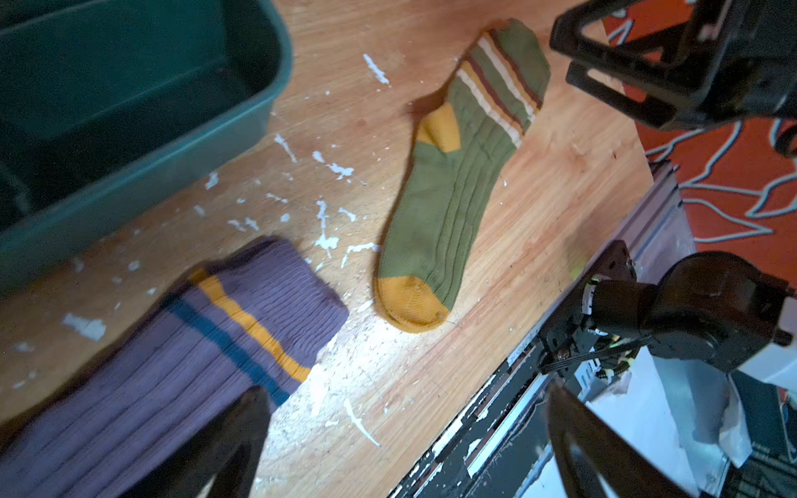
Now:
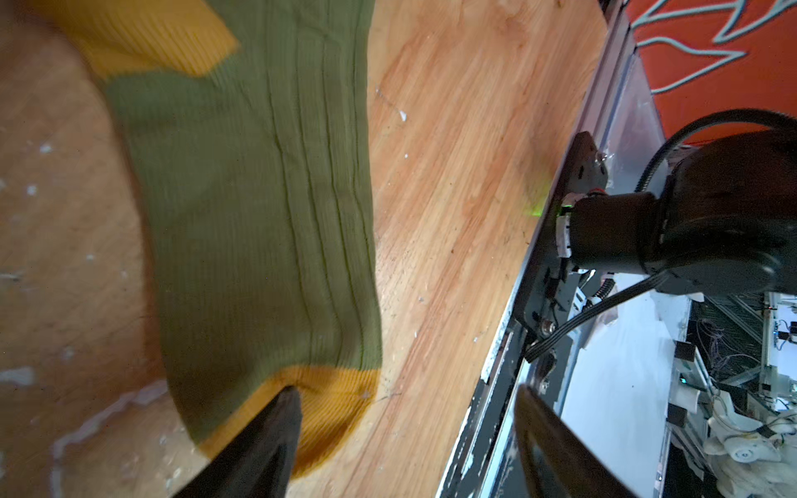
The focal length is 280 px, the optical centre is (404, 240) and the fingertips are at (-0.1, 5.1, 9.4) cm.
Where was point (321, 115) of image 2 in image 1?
[474, 185]
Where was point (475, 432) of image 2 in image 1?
[494, 396]
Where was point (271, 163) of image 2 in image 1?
[449, 192]
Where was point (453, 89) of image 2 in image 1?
[534, 180]
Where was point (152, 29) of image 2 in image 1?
[440, 132]
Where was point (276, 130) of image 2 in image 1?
[456, 182]
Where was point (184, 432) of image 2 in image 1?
[373, 271]
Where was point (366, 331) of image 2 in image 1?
[453, 285]
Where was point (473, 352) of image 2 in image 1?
[507, 336]
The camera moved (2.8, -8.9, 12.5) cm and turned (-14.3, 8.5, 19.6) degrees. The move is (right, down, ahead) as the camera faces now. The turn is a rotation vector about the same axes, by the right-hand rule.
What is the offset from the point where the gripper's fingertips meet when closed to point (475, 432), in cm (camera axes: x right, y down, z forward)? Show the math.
In image 1: (494, 396)
Lens distortion: small
With the camera's turn undone = (494, 396) rotated by (14.3, -8.5, -19.6) degrees = (475, 284)
Disparity in y = 284 - 432 = -148 px
Pixels from centre = 284 - 240 = 44 px
Depth = (focal length * move down - pixels from centre * move ahead) / disparity = (280 * (-8.9) - 44 * 12.5) / (-148) = (-2492 - 550) / (-148) = -3042 / (-148) = 20.6 cm
Right of the camera: about 5.2 cm
Down from the camera: about 13.3 cm
From the fingertips = (right, down, depth) - fingertips = (5.2, 13.3, 20.6) - (-0.1, 5.1, 9.4) = (5.3, 8.2, 11.2) cm
Would closing now pinch that exact spot? no
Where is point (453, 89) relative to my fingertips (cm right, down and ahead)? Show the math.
In image 1: (534, 180)
Lens distortion: small, but non-square pixels can throw off triangulation
Depth by eye: about 18.4 cm
Right of the camera: about 3.2 cm
Down from the camera: about -9.3 cm
From the fingertips = (right, down, depth) - fingertips = (3.2, -9.3, 18.4) - (-0.1, 5.1, 9.4) = (3.3, -14.4, 9.0) cm
Would closing now pinch that exact spot? no
